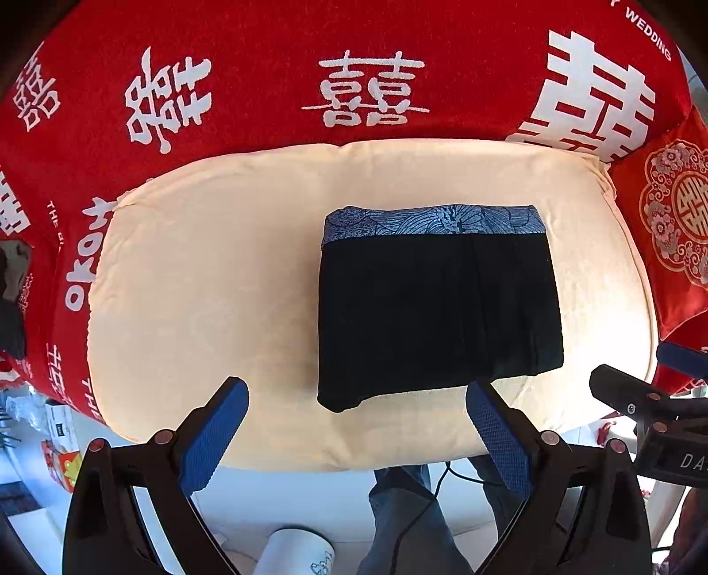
lens-to-spot at (390, 143) distance: 41.2 cm
distance the spot at (390, 143) to the spot at (397, 230): 23.6 cm
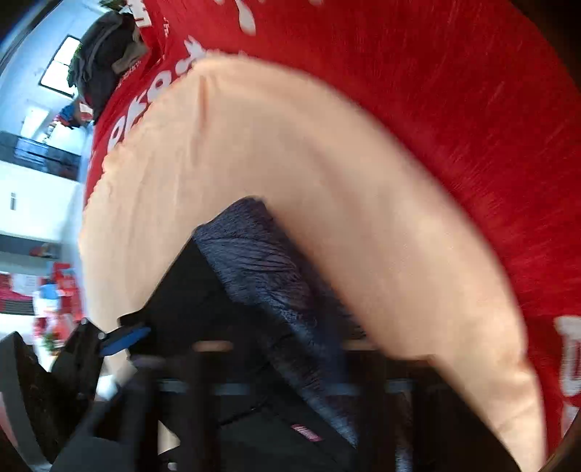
lens-to-spot at (202, 334) distance: 13.4 cm
distance the spot at (246, 259) to the spot at (193, 97): 22.9 cm
